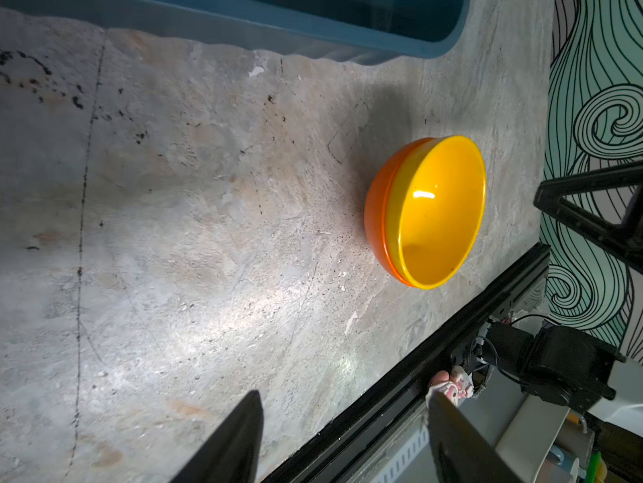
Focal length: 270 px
the orange bowl at [375, 209] offset left or right of the gripper:
2.5 centimetres right
the orange bowl at [375, 209] depth along approach from fingertips:
12.9 centimetres
